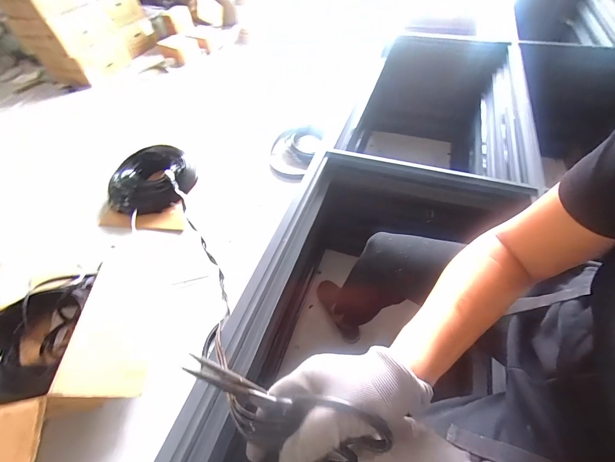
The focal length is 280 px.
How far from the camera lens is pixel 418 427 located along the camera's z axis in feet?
0.870

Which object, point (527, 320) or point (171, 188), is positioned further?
point (171, 188)

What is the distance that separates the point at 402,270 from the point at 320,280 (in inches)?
25.36

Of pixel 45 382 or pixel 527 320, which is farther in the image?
pixel 45 382

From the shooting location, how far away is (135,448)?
0.922 metres

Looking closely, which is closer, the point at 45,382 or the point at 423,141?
the point at 45,382

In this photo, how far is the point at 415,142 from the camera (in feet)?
5.699

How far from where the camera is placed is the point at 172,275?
131.4 cm

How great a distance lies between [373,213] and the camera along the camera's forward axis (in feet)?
3.442

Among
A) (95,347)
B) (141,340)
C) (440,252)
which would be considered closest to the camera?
(440,252)

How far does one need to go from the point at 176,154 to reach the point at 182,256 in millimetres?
664

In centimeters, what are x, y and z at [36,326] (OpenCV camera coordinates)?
(-107.9, 37.9, 110.4)

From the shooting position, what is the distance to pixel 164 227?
143.6 centimetres

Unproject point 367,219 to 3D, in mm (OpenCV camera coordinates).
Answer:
(233, -45, 1078)

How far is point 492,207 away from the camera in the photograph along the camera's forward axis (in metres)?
0.761

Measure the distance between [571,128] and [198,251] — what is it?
1.864 m

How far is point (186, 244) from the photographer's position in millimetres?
1353

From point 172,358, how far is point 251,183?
37.19 inches

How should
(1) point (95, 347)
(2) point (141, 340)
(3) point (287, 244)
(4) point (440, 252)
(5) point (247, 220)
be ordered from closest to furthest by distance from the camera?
(4) point (440, 252)
(3) point (287, 244)
(1) point (95, 347)
(2) point (141, 340)
(5) point (247, 220)

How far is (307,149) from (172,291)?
45.63 inches

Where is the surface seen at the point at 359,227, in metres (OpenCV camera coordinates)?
(0.209, -0.014, 1.116)

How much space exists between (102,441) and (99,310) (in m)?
0.418

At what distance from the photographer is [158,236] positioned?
4.742 feet
